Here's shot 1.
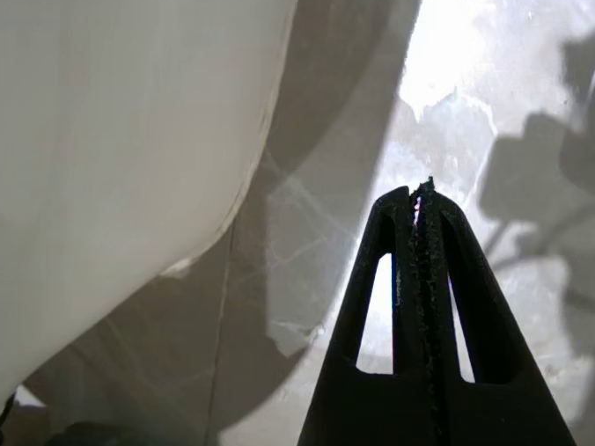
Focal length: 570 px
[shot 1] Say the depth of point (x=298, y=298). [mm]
461 mm

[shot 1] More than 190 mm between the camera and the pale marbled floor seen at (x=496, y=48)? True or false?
True

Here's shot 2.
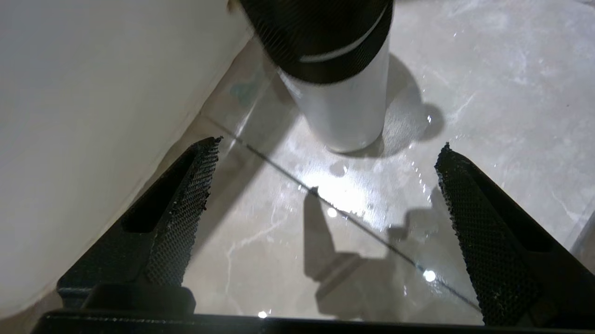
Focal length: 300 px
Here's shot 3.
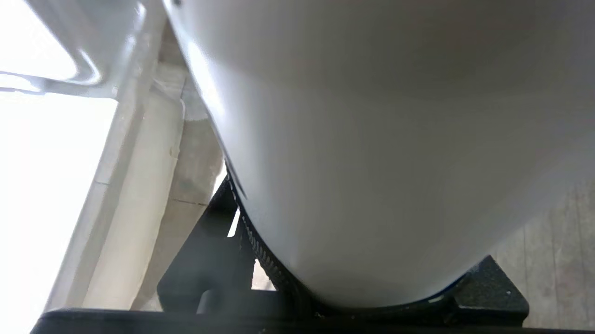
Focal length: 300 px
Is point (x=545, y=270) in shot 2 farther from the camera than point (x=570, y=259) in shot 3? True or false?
False

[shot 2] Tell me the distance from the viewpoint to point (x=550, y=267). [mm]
69 mm

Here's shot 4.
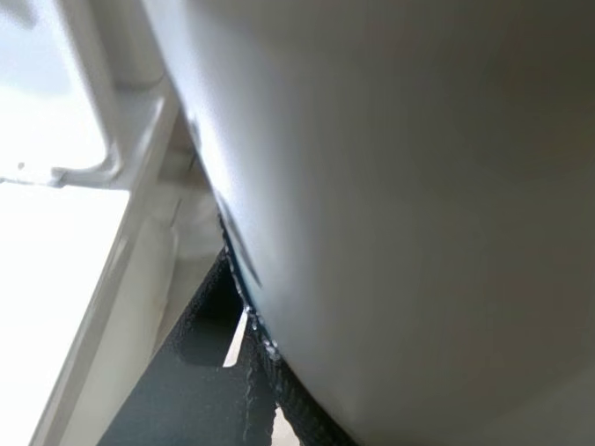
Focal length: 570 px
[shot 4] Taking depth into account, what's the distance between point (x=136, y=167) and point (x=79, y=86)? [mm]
91 mm

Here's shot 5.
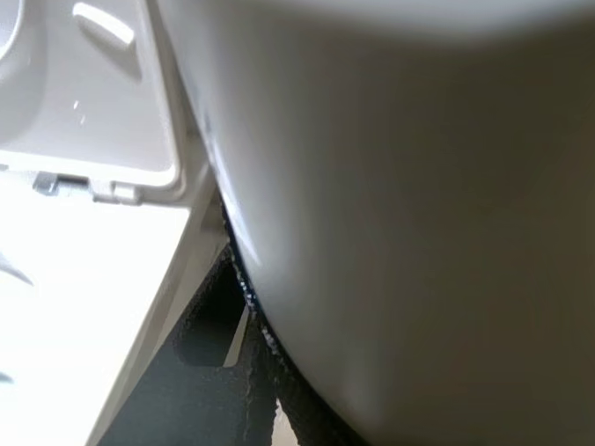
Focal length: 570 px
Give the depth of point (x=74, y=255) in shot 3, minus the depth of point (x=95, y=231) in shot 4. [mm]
-198 mm

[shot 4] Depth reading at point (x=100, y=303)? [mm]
407 mm

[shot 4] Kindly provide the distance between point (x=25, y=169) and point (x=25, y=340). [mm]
120 mm

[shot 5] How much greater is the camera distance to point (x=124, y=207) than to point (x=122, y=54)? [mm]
113 mm

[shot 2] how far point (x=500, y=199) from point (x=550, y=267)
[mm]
24 mm

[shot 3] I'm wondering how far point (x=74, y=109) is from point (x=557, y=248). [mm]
958 mm

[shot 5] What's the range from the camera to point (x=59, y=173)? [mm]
546 mm

